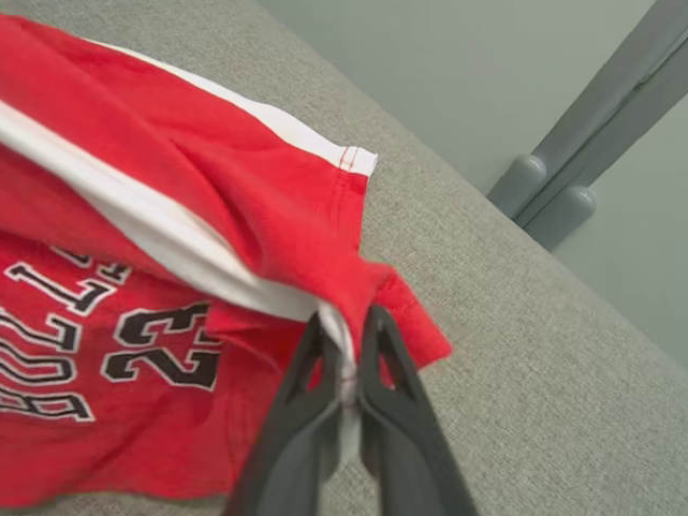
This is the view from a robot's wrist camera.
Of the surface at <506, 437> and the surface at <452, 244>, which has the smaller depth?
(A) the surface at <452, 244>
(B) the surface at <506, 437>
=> (B)
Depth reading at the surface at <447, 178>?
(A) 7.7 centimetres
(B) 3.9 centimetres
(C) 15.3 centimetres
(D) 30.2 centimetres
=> (D)
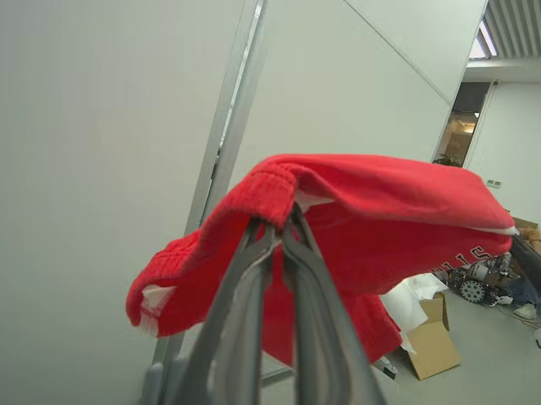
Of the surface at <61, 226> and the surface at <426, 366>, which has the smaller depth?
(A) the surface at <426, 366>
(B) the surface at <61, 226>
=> (B)
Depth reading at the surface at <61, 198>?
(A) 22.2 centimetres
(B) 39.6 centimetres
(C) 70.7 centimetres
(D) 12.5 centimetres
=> (B)
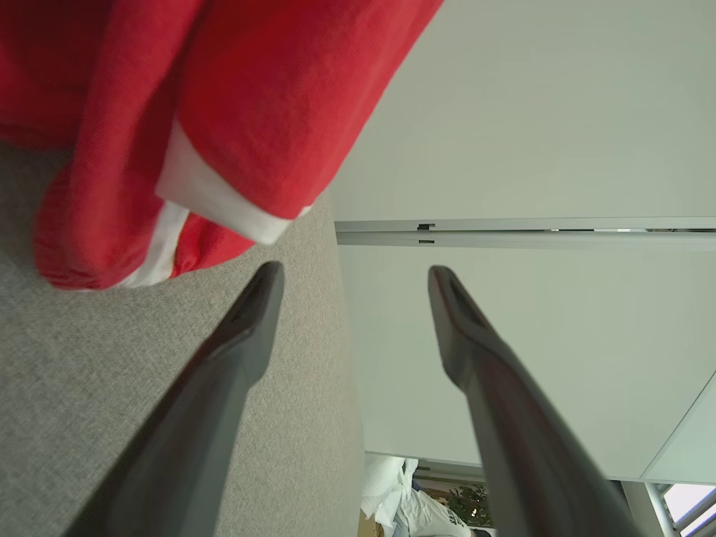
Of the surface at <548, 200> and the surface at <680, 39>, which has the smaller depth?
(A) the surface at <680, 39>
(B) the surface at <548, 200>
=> (A)
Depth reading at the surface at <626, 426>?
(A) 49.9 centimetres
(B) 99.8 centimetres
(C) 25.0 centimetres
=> (B)
